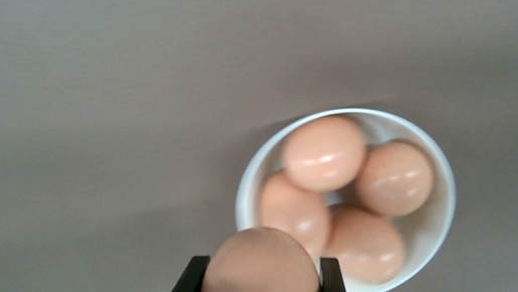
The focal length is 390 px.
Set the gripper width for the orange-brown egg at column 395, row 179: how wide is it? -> 4.0 cm
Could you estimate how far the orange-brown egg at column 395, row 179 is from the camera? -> 21.2 cm
